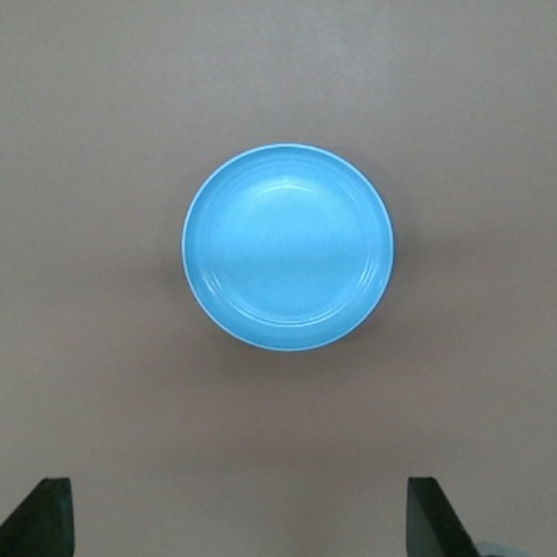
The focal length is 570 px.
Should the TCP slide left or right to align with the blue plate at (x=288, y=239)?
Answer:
right
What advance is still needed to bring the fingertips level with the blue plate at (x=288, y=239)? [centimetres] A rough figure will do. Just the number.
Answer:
39
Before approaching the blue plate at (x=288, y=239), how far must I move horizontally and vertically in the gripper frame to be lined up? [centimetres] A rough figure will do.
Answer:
2 to the right / 6 up
